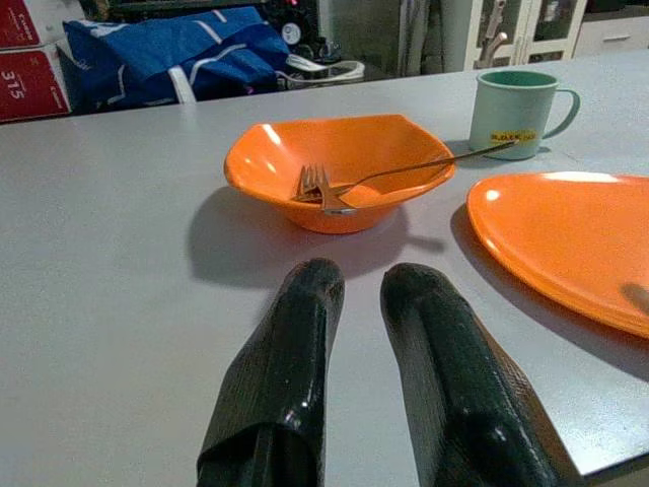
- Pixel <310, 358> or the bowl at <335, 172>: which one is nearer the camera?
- It's pixel <310, 358>.
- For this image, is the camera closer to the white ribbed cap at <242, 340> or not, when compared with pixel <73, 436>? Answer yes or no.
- I can't see the white ribbed cap here.
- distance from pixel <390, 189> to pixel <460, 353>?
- I'd say 0.321 m.
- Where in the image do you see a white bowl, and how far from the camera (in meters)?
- I can't answer that: there isn't a white bowl in the photo.
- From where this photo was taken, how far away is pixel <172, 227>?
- Approximately 0.361 m.
